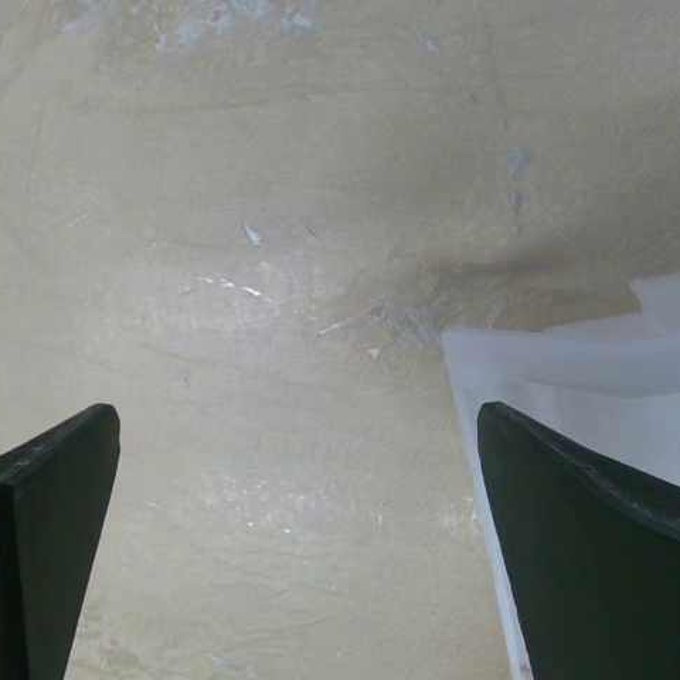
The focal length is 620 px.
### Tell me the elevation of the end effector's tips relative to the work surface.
2.7 inches

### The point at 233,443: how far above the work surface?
0.0 inches

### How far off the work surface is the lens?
7.8 inches

